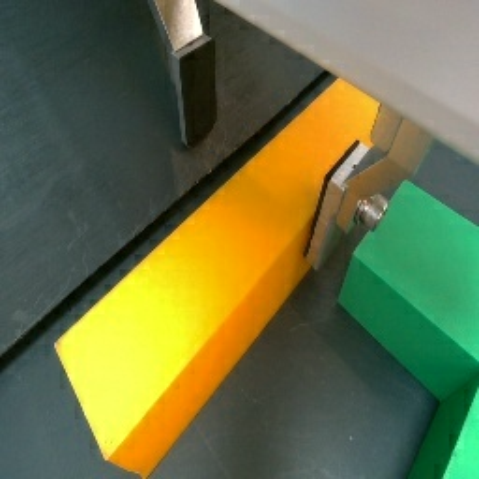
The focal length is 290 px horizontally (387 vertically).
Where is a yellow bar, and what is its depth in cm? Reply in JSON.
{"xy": [146, 358], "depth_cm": 9.5}
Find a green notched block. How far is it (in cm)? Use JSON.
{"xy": [412, 281], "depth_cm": 10.9}
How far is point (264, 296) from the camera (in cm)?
11.7
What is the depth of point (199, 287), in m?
0.106
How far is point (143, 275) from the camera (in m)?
0.109
